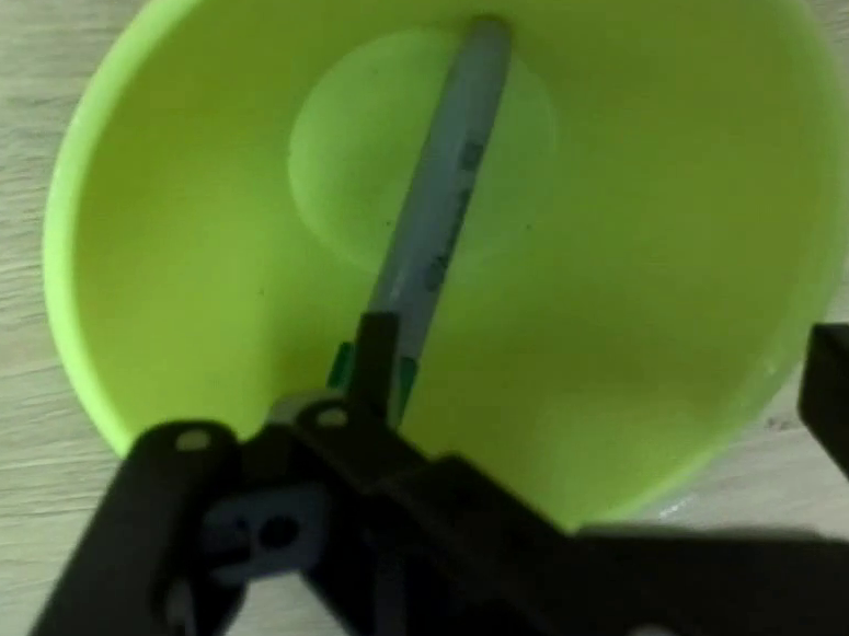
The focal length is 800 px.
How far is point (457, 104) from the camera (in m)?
0.193
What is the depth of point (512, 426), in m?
0.223
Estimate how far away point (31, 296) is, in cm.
23.6
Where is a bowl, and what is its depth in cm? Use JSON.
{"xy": [652, 256], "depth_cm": 21.7}
